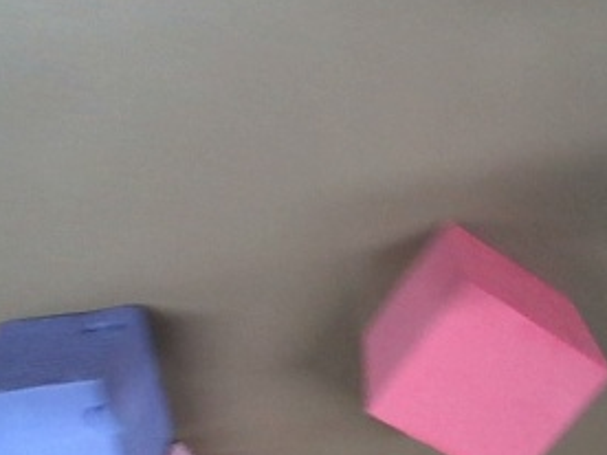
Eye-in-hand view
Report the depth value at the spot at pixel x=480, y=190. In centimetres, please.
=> 32.2 centimetres.
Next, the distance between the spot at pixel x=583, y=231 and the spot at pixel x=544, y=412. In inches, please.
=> 3.1 inches.
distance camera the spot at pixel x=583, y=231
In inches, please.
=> 12.8 inches.
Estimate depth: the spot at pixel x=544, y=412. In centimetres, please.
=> 28.5 centimetres.
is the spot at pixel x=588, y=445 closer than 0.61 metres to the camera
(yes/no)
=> Yes.
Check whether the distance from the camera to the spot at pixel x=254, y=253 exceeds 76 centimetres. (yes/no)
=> No.
